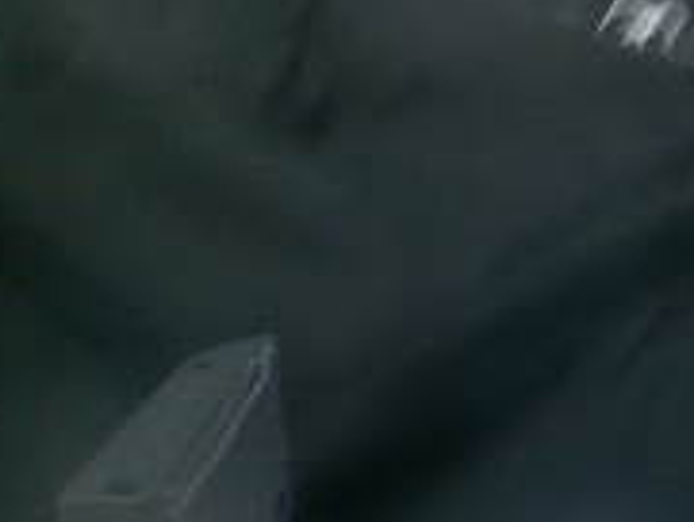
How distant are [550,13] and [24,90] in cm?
14.8

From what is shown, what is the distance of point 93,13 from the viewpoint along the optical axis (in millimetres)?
265

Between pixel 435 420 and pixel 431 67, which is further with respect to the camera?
pixel 431 67

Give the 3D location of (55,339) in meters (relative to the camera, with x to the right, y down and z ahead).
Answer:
(-0.060, 0.017, 0.186)

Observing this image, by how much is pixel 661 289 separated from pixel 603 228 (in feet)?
0.065

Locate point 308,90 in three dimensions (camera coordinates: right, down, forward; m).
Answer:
(-0.009, -0.046, 0.237)

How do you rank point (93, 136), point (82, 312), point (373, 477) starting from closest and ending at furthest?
point (373, 477), point (82, 312), point (93, 136)

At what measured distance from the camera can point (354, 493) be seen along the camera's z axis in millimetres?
151

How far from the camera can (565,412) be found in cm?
15.9

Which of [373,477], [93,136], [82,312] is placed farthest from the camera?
[93,136]

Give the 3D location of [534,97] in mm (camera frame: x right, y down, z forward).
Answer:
(52, -44, 226)

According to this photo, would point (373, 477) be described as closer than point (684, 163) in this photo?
Yes

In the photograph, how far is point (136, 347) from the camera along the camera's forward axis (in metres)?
0.181

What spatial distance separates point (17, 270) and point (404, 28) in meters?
0.125

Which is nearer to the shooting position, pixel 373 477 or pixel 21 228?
pixel 373 477

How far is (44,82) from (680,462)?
189 mm

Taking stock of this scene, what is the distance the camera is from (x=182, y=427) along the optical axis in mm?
81

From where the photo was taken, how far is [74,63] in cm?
24.7

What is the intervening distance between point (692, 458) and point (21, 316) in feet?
0.474

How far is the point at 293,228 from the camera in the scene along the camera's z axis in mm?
201

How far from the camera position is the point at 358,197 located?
0.208 metres

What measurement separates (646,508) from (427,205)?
89mm

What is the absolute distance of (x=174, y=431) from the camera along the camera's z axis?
8.1 centimetres
